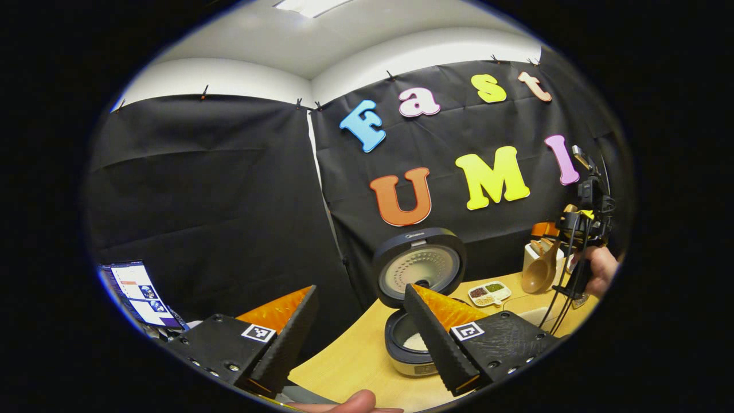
In the depth comparison of the spot at pixel (281, 113) and the spot at pixel (416, 252), the closer one is the spot at pixel (416, 252).
The depth of the spot at pixel (307, 180) is 0.942 m.
The distance from the spot at pixel (294, 97) to the spot at pixel (325, 153) is 0.960 m.
The vector from the spot at pixel (416, 252) to the spot at pixel (281, 113) has a length of 1.063 m.
Relative to the camera, the spot at pixel (325, 153) sits at a depth of 1.023 m.
The spot at pixel (294, 97) sits 1.324 m from the camera.
